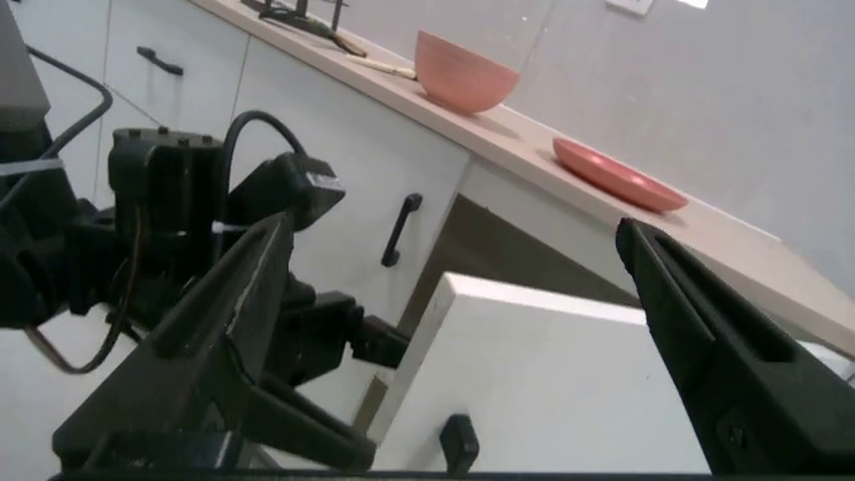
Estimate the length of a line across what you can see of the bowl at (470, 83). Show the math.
Real size ≈ 12.5 cm
Opposite edges: (415, 60), (503, 98)
Size in pixels = sqrt((503 - 415)^2 + (98 - 60)^2) = 96 px
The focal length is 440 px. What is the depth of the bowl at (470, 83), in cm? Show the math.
Distance = focal length * real size / size in pixels = 440 * 12.5 / 96 = 57.3 cm
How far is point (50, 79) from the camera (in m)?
0.976
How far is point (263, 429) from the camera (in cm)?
17.2
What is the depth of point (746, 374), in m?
0.074
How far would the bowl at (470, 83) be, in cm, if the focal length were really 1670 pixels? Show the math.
Distance = focal length * real size / size in pixels = 1670 * 12.5 / 96 = 217.4 cm
